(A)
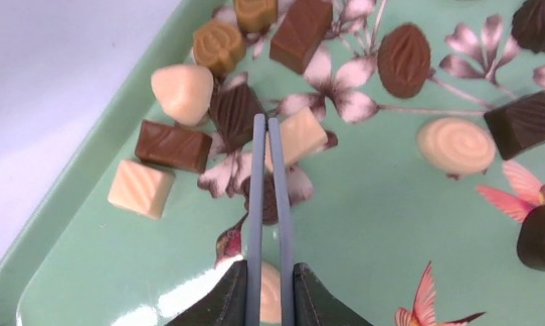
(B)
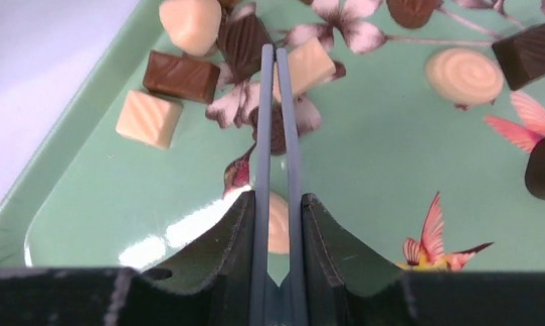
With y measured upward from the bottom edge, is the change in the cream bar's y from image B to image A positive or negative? negative
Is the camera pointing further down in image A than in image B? no
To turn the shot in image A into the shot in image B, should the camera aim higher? no
